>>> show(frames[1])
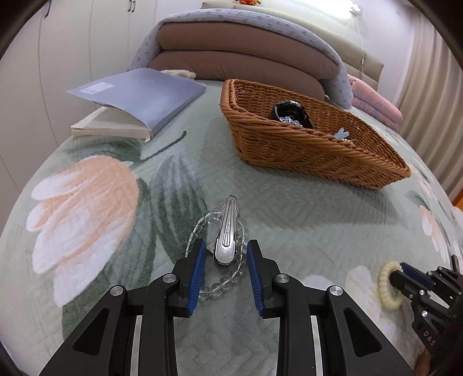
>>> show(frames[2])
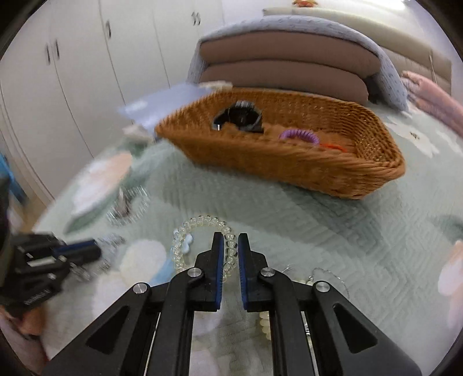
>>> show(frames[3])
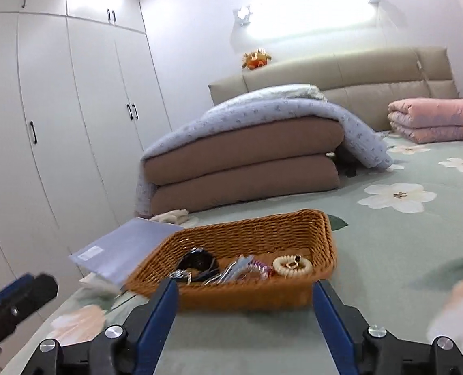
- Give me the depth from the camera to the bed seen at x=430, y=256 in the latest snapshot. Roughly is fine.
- approximately 0.26 metres
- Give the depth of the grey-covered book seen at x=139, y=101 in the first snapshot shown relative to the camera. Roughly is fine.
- approximately 0.21 metres
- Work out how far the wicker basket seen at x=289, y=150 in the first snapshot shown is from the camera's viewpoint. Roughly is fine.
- approximately 0.16 metres
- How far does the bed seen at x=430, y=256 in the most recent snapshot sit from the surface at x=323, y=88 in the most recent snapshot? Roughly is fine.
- approximately 1.54 metres
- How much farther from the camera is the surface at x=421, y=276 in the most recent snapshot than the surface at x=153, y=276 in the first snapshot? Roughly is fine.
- 0.13 metres
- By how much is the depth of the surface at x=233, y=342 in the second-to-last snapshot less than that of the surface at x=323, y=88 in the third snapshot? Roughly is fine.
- 1.45 metres
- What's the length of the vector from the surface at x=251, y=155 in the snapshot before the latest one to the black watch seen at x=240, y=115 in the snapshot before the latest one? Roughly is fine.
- approximately 0.10 metres
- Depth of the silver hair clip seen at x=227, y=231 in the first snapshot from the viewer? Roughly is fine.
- approximately 0.13 metres
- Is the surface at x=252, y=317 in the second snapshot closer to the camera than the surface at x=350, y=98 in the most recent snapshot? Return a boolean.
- true
